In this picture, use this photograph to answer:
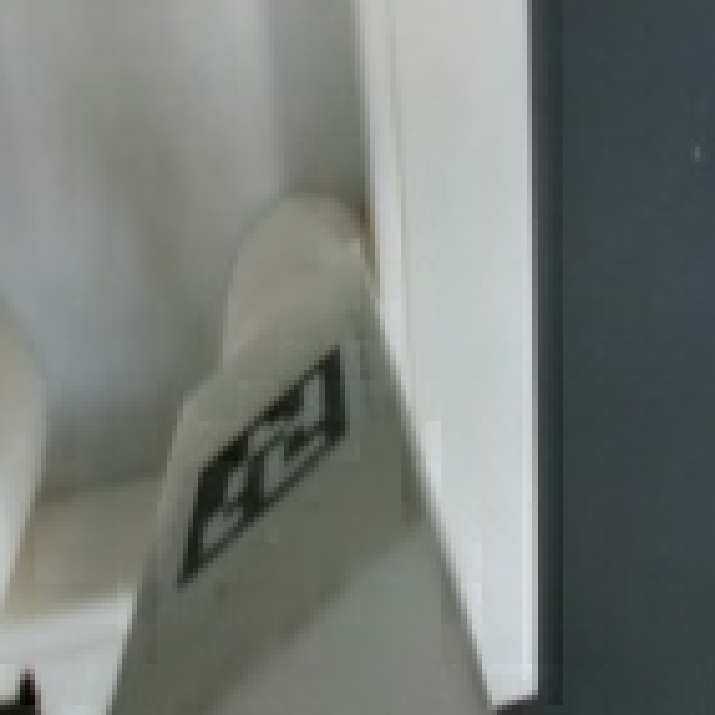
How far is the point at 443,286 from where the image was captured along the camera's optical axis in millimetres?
132

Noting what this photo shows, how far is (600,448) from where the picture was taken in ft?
0.578

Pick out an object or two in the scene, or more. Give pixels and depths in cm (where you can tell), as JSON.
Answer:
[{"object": "seat", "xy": [210, 78], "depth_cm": 14.9}, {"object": "tagged post", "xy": [276, 458]}]

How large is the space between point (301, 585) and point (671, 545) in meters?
0.135

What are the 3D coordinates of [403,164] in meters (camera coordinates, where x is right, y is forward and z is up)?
(0.007, 0.127, 0.017)

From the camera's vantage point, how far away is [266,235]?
0.150 metres

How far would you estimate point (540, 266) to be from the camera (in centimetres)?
16.5

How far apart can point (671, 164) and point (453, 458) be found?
0.200 feet

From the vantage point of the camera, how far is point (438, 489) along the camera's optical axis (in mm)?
140

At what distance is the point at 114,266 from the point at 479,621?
0.261ft

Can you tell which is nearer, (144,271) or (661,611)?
(144,271)

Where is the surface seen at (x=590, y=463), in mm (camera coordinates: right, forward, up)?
(51, 177, -13)

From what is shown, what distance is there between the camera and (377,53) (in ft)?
0.404

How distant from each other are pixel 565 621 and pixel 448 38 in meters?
0.094

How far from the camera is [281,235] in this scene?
0.484 ft

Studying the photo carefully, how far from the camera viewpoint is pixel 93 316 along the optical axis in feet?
0.516

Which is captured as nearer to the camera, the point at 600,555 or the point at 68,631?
the point at 68,631

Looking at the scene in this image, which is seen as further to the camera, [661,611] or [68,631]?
[661,611]
